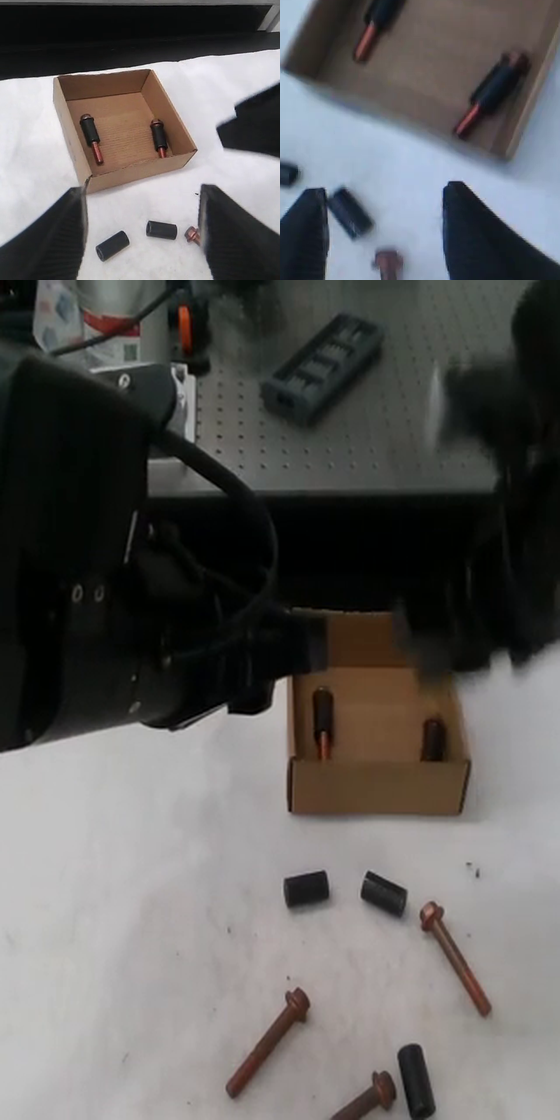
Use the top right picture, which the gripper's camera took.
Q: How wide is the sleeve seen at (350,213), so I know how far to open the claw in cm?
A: 1.7 cm
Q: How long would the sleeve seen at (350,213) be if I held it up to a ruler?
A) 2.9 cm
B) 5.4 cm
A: A) 2.9 cm
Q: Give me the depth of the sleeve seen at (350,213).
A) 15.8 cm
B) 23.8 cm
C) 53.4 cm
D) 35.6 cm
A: B) 23.8 cm
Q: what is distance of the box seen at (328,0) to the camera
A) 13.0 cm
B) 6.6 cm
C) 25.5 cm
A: C) 25.5 cm
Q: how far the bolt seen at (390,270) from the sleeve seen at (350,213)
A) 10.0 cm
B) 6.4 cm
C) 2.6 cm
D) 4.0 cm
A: D) 4.0 cm
